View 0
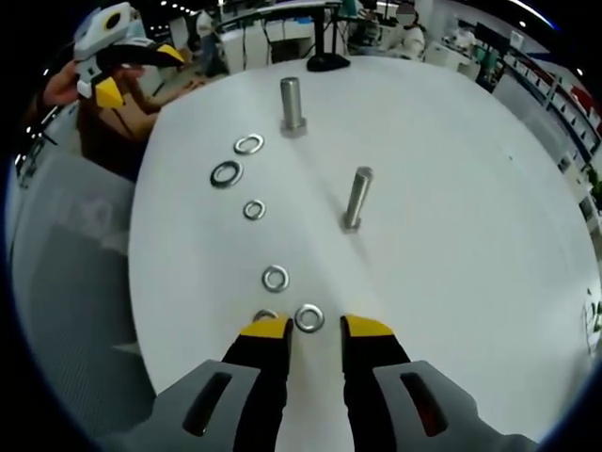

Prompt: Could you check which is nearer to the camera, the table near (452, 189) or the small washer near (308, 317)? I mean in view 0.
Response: the small washer

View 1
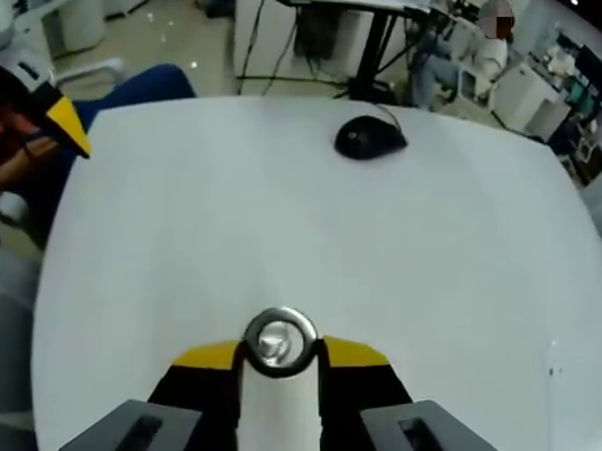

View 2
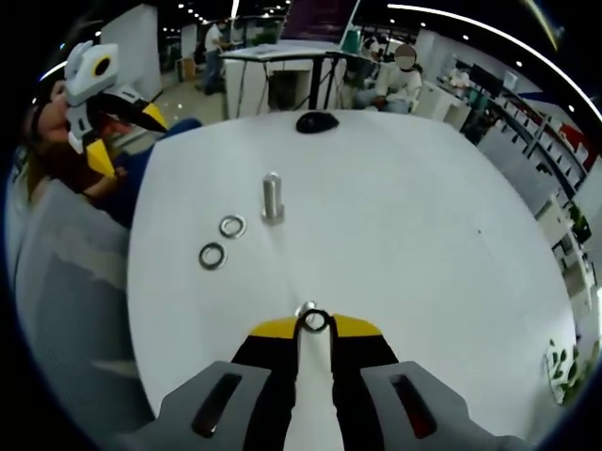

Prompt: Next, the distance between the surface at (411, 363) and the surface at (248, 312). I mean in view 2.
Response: 17.1 cm

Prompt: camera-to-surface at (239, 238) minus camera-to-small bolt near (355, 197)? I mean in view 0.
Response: 3.6 cm

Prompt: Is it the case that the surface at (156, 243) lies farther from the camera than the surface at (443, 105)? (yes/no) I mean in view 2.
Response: no

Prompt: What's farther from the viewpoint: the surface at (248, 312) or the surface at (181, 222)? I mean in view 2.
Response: the surface at (181, 222)

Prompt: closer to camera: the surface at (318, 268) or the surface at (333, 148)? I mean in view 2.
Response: the surface at (318, 268)

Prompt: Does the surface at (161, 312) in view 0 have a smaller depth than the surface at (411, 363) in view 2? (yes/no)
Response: no

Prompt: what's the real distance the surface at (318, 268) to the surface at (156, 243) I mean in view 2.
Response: 22.2 cm

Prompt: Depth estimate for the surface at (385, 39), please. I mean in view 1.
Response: 134.7 cm

